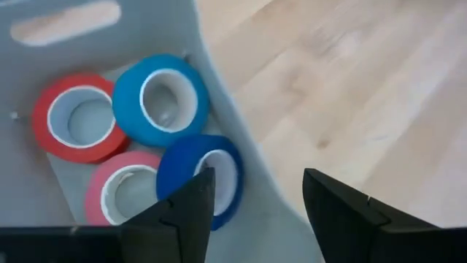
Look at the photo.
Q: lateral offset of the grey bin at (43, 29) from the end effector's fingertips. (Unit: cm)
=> 12.2 cm left.
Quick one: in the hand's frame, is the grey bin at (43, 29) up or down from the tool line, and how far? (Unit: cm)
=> 6.6 cm up.
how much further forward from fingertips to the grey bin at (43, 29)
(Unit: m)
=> Around 0.052 m.
